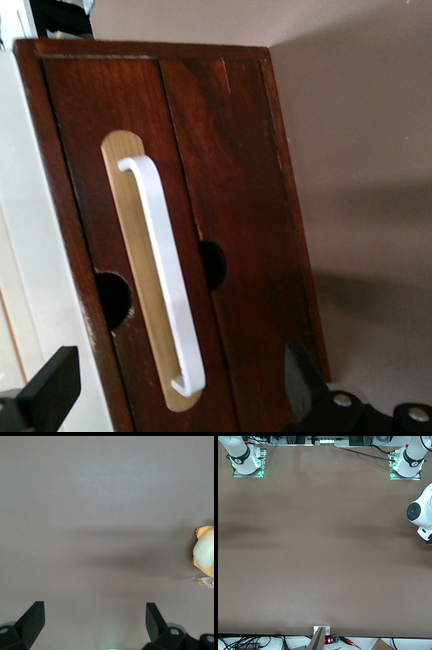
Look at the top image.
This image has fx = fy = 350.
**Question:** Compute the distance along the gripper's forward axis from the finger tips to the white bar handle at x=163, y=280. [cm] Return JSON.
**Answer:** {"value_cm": 6}

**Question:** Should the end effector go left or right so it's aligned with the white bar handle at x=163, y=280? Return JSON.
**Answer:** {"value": "left"}

